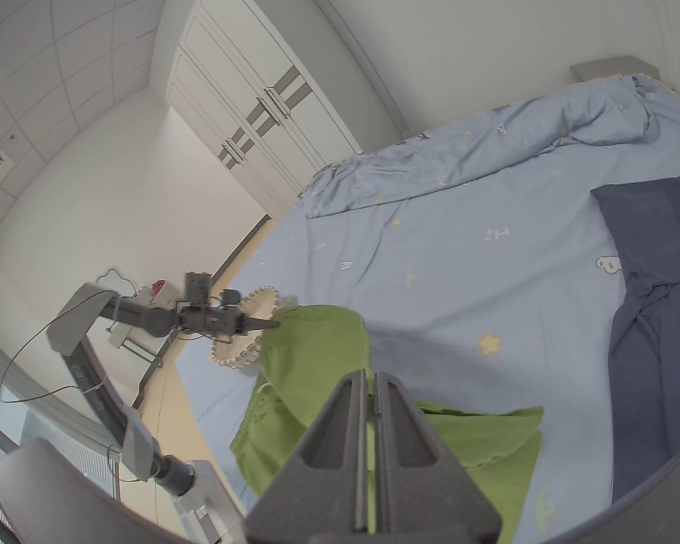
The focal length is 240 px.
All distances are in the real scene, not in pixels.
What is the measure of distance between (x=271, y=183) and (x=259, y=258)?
113.4 centimetres

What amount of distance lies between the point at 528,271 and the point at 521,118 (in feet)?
1.636

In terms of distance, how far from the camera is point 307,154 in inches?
60.81

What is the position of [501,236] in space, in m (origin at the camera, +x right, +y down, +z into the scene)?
(0.315, -0.067, 0.405)

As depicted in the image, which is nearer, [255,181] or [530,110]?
[530,110]

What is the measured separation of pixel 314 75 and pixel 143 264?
3.312 metres

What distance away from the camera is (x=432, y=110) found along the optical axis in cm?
131.3

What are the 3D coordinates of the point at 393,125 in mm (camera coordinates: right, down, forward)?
(370, -1050, 1509)

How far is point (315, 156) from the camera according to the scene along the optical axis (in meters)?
1.534

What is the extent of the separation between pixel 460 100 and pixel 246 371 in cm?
175.3

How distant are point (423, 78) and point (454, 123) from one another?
31.58 inches

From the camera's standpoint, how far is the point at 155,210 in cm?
289.6

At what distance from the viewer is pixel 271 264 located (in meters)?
1.051

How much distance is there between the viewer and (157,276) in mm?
2959

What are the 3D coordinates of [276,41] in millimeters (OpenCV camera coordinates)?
(-377, -1209, 933)

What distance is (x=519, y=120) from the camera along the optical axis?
0.484 meters

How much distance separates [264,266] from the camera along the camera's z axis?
3.534 ft

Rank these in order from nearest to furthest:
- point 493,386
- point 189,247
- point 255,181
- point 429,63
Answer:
point 493,386 < point 429,63 < point 255,181 < point 189,247

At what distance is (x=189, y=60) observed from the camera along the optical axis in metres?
1.235

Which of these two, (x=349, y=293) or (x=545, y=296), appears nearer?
(x=545, y=296)

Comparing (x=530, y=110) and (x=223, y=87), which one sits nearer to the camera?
(x=530, y=110)

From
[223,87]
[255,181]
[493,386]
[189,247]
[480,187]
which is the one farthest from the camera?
[189,247]

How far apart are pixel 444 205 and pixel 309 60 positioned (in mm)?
1166
